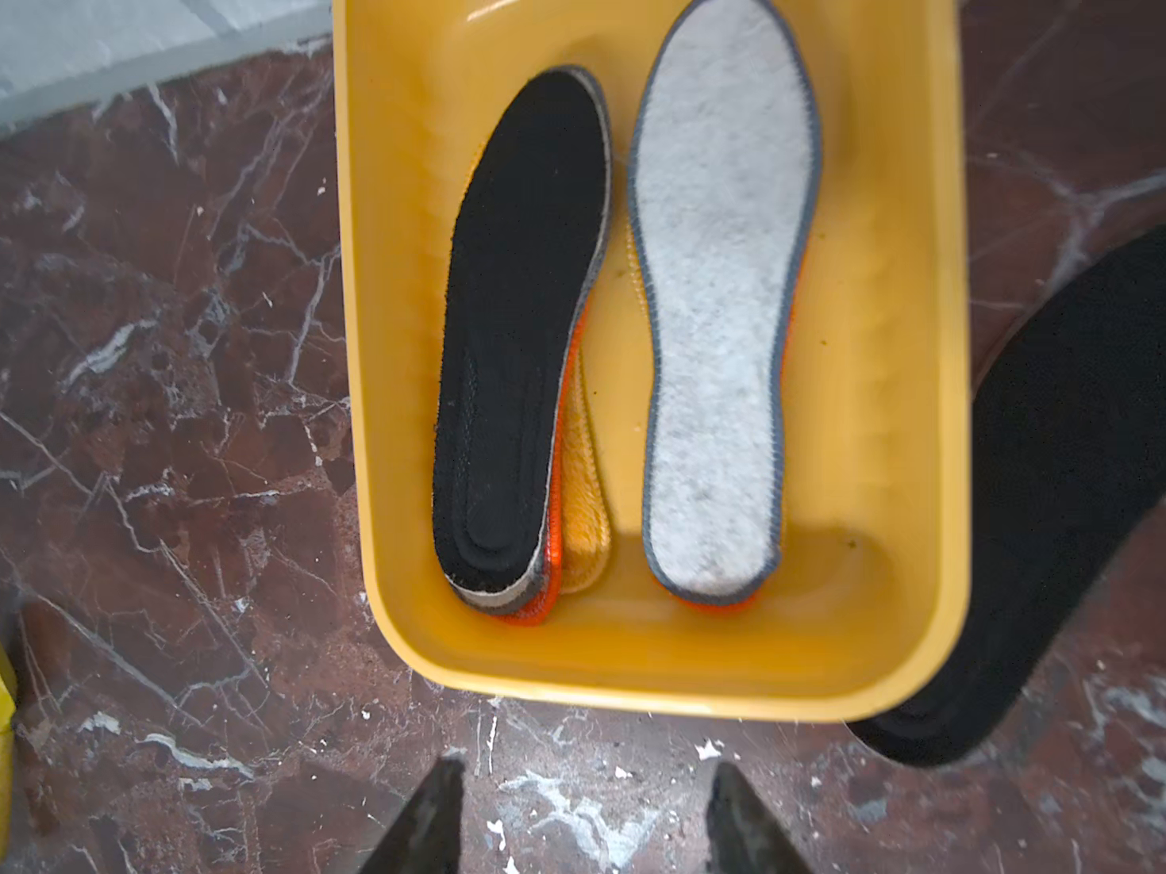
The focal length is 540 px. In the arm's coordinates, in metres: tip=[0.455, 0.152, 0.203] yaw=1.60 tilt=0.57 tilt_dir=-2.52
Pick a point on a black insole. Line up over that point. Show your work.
Black insole: pixel (1103, 461)
Where the gripper would land: (699, 596)
Gap right in the image ≈ 0.157 m
Gap up in the image ≈ 0.059 m
Image right, in the arm's axes = (cos(yaw), sin(yaw)) = (cos(1.60), sin(1.60)) = (-0.029, 1.000)
Image up, in the arm's axes = (-sin(yaw), cos(yaw)) = (-1.000, -0.029)
Move = gap right * image right + gap up * image up = 0.157 * (-0.029, 1.000) + 0.059 * (-1.000, -0.029) = (-0.064, 0.155) m
New position = tip + move = (0.455, 0.152) + (-0.064, 0.155) = (0.391, 0.307) m
Distance to move = sqrt((-0.064)^2 + 0.155^2) = 0.168 m
Lined up before moving (within 0.02 m)? 0.168 >= 0.02, so no
